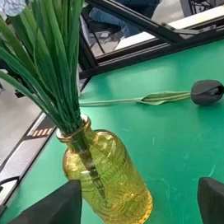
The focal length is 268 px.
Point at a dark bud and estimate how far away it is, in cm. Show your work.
Position in the image: (207, 91)
Endpoints: (207, 80), (207, 105)
Apparent span = 105 − 80 = 25 px
Actual span ≈ 3.4 cm
Distance from the camera = focal length × actual span / apparent span = 268 × 3.4 / 25 = 36.4 cm
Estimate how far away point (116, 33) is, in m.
2.369
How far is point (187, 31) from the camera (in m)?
0.533
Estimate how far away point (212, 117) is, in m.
0.361
